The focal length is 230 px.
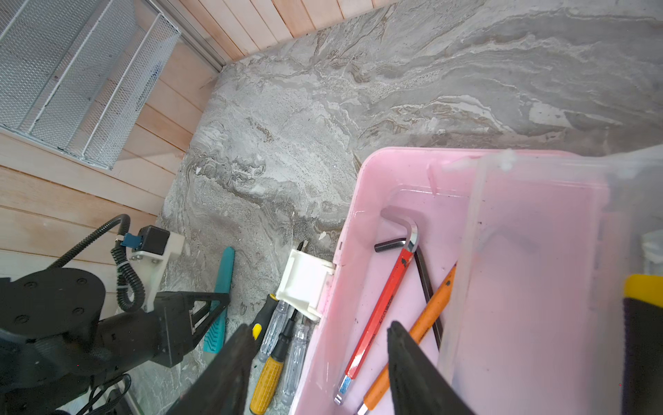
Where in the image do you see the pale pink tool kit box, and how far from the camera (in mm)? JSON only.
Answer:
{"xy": [362, 172], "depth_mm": 218}

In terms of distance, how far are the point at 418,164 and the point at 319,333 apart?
0.162 m

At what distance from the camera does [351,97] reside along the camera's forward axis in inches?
14.11

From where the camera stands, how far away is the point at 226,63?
26.69 inches

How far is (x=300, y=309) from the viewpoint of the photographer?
0.709 feet

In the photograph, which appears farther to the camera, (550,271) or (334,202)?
(334,202)

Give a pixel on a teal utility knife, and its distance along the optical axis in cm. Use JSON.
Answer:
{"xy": [224, 273], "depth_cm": 36.4}

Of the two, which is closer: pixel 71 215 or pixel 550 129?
pixel 550 129

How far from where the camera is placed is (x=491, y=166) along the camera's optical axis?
5.59 inches

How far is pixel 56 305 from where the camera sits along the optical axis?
0.567ft

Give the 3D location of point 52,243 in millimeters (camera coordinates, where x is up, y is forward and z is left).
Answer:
(-80, 496, 563)

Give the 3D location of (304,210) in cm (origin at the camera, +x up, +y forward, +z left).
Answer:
(-0.9, 33.5, 1.6)

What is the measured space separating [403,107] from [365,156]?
3.03 inches

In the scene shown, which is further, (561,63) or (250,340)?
(561,63)

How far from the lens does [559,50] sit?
230mm

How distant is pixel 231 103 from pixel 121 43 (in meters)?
0.250

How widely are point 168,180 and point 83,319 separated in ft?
1.814

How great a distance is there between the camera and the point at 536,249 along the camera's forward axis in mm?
188

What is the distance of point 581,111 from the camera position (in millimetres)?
205
